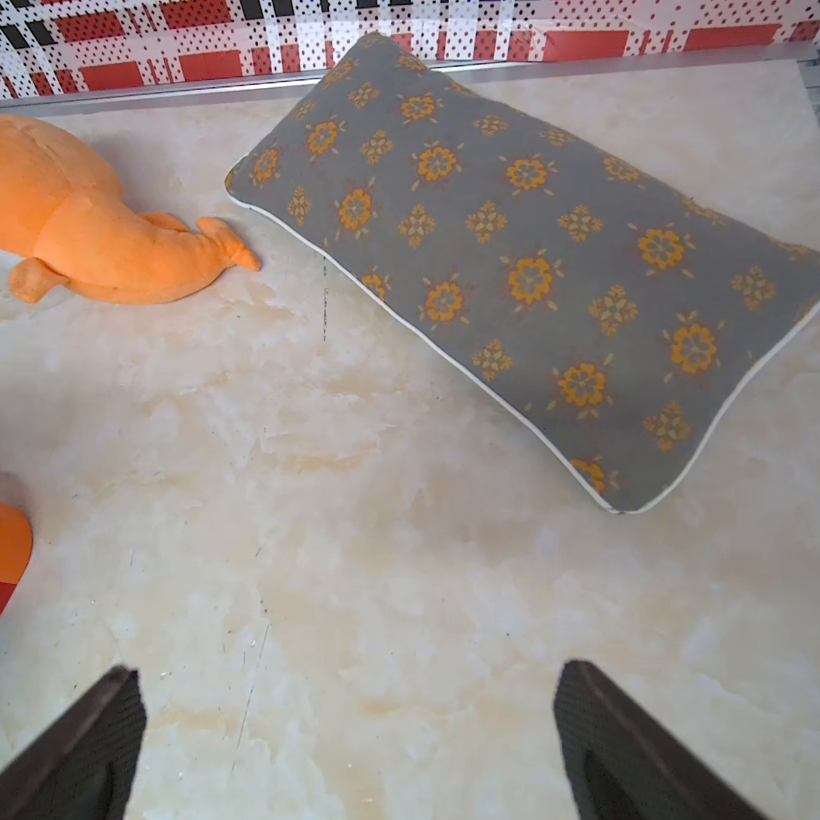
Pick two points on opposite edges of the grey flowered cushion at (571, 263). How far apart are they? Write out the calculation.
Real size ≈ 33.8 cm
Edge pixels: (335, 66), (732, 398)
Size in pixels = √((732 - 335)² + (398 - 66)²) = 518 px
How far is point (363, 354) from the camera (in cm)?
33.6
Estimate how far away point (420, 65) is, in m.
0.36
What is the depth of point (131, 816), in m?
0.25
